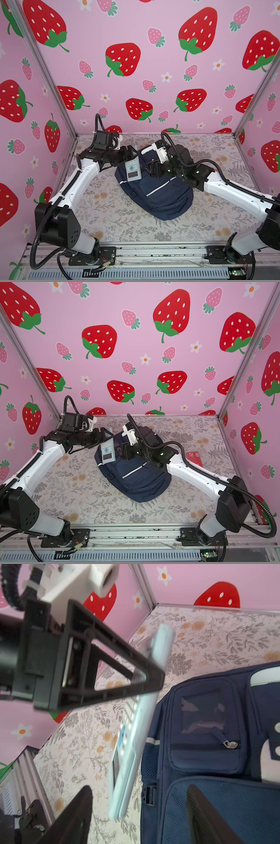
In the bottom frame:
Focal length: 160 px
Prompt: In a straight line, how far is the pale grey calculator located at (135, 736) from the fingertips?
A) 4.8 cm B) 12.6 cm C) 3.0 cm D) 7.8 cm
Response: A

